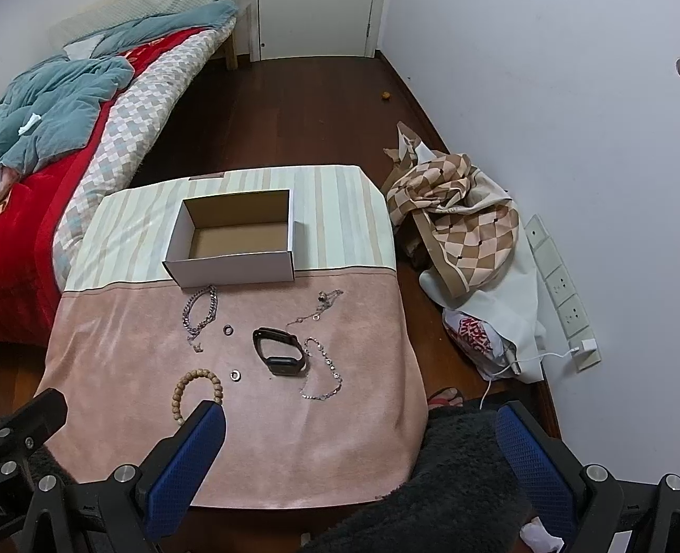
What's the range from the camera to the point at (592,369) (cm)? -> about 56.6 centimeters
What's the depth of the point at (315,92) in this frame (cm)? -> about 164.5 centimeters
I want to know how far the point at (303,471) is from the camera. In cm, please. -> about 31.8 centimeters
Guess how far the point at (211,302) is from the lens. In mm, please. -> about 426 millimeters
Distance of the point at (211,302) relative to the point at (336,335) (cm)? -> about 18.0 centimeters
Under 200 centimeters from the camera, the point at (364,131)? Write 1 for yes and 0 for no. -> 1
